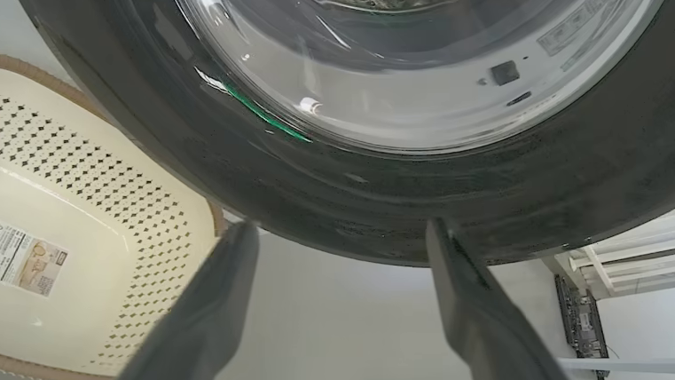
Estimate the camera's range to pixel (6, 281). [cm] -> The camera is 40.8 cm from pixel (6, 281).
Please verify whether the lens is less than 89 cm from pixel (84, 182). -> Yes.
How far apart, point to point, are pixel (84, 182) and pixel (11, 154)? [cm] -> My estimate is 7.0 cm.
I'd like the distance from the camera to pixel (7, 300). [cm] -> Roughly 40.4 cm from the viewpoint.
